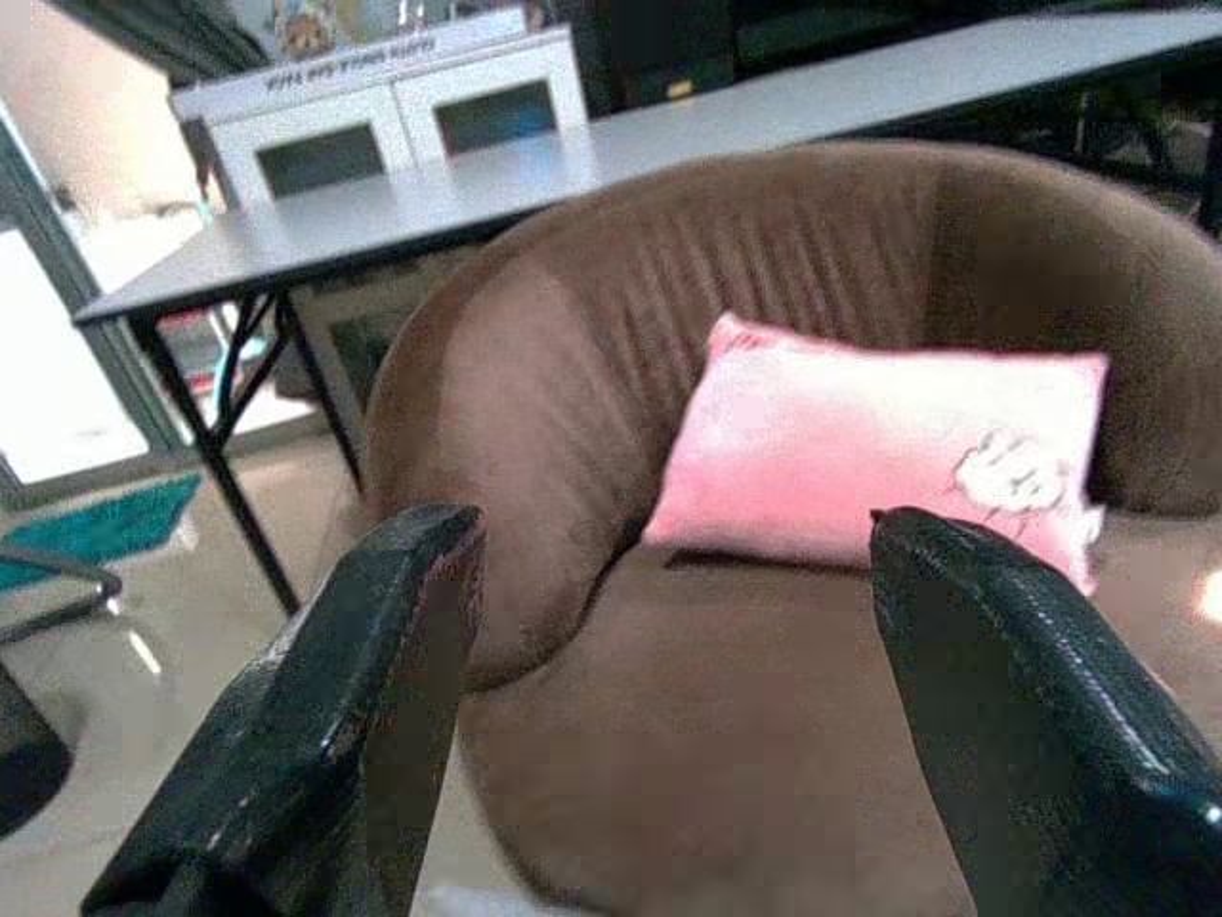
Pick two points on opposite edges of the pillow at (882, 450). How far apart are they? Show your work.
Physical size ≈ 35.6 cm
Edges: (682, 429), (1087, 473)
Size in the image = √((1087 − 682)² + (473 − 429)²) = 407 px
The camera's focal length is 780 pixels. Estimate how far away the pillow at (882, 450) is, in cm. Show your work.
Distance from the camera = focal length × physical size / size in the image = 780 × 35.6 / 407 = 68.2 cm
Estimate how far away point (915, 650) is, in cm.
8.9
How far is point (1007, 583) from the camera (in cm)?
7.5
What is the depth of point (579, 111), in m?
1.528
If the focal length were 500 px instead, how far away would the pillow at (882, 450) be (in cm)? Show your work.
Distance from the camera = focal length × physical size / size in the image = 500 × 35.6 / 407 = 43.7 cm
